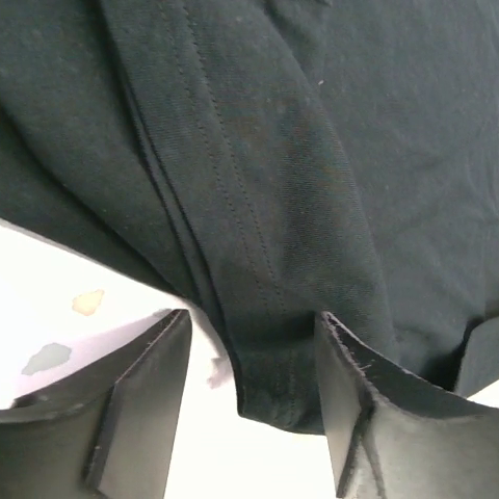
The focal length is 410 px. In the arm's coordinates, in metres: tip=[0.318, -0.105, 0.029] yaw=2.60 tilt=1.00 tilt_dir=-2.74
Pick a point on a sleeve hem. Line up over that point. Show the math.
Sleeve hem: at (278, 364)
Going straight down, the gripper lands at: (246, 318)
Offset right in the picture ≈ 0.016 m
Offset up in the picture ≈ -0.022 m
Picture right, in the arm's axes = (cos(yaw), sin(yaw)) = (cos(2.60), sin(2.60)) = (-0.857, 0.516)
Picture up, in the arm's axes = (-sin(yaw), cos(yaw)) = (-0.516, -0.857)
Move = offset right × picture right + offset up × picture up = 0.016 × (-0.857, 0.516) + (-0.022) × (-0.516, -0.857) = (-0.002, 0.027) m
Target = tip + move = (0.318, -0.105) + (-0.002, 0.027) = (0.316, -0.078) m
Distance to move = √((-0.002)² + 0.027²) = 0.027 m
Lined up before the move (within 0.02 m)? 0.027 ≥ 0.02, so no
